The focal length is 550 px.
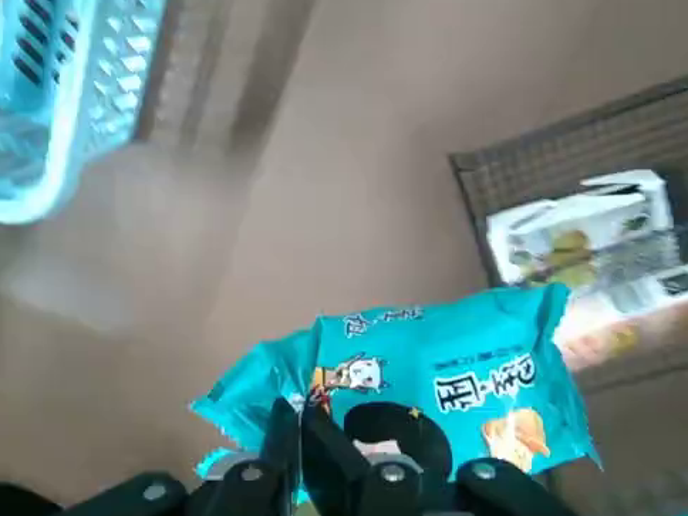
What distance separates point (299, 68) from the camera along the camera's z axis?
1.757 ft

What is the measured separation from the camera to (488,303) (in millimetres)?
163

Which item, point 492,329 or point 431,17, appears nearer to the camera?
point 492,329

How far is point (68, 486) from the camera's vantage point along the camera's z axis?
0.787 m

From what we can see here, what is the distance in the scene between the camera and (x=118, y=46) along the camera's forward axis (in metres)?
0.469

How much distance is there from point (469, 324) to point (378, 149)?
0.415 metres

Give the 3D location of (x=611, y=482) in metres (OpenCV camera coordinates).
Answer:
(0.315, 0.264, 0.658)

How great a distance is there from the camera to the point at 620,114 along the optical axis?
51.0 centimetres

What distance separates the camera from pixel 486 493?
3.94 inches

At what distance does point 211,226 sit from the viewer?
2.002 ft

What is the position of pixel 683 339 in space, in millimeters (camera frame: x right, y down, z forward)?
(252, 60, 411)

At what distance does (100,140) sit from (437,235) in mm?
344

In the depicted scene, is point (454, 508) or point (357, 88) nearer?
point (454, 508)

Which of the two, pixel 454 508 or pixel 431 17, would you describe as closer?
pixel 454 508

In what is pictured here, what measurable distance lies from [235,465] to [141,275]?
0.575m

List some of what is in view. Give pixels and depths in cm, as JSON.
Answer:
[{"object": "teal chip bag", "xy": [439, 378], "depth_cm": 15.1}]

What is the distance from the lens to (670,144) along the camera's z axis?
0.513 meters

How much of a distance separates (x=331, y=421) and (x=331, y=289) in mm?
482
